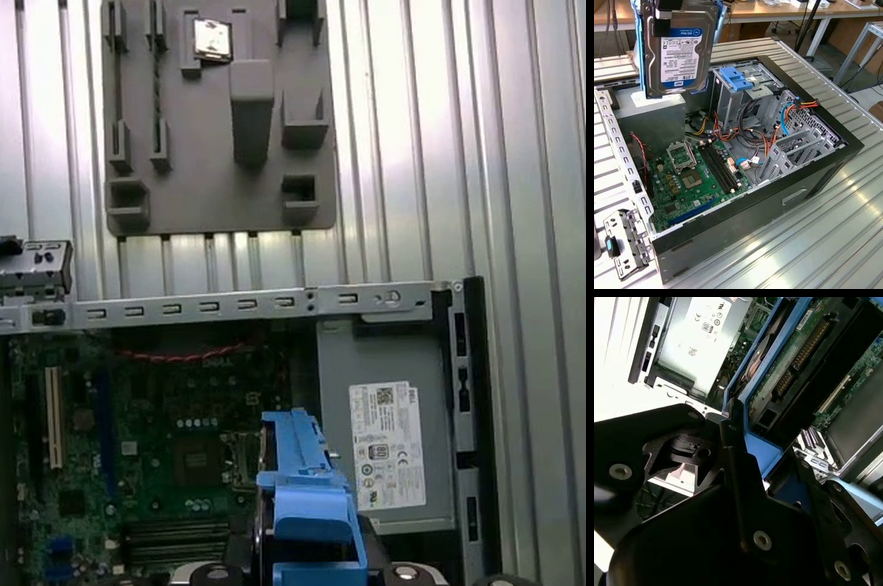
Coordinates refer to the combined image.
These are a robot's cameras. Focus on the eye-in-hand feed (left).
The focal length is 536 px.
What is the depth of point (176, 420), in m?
0.46
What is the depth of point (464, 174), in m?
0.50
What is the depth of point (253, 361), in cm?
46.6
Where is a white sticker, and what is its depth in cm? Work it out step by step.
Location: (386, 432)
Edges: (382, 382), (392, 509)
Span in the image = sqrt((392 - 382)^2 + (509 - 382)^2) = 127 px
Actual span: about 7.8 cm
Depth = focal length * actual span / span in the image = 536 * 7.8 / 127 = 32.9 cm
